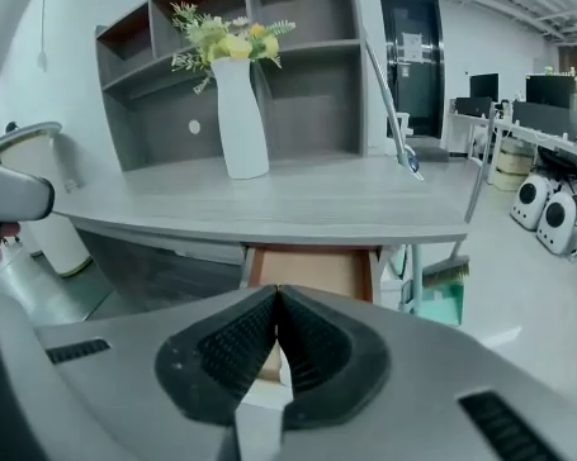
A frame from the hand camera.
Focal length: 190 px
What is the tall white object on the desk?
It is a white vase holding yellow and white flowers with green leaves.
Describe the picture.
A black-fingered gripper points toward a grey desk with an open drawer beneath it and a vase of flowers on top, in a room with more desks and monitors in the background.
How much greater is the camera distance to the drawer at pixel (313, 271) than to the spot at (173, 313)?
26.3 cm.
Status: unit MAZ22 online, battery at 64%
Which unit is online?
MAZ22
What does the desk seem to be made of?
Grey wood or wood-look board
